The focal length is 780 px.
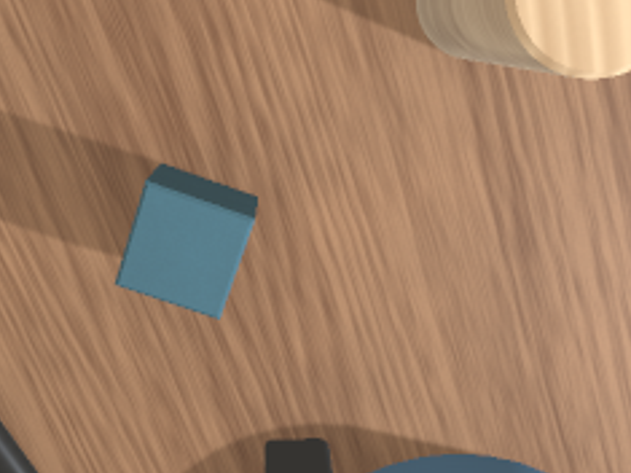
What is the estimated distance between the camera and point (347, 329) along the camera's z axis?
0.191 metres

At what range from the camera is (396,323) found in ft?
0.627

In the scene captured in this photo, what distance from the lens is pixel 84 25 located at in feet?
0.560

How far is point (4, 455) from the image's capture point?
0.614ft

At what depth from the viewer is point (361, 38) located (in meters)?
0.174

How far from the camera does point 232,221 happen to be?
0.159 meters

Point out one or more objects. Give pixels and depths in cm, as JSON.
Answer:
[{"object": "block", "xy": [186, 240], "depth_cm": 15.9}]
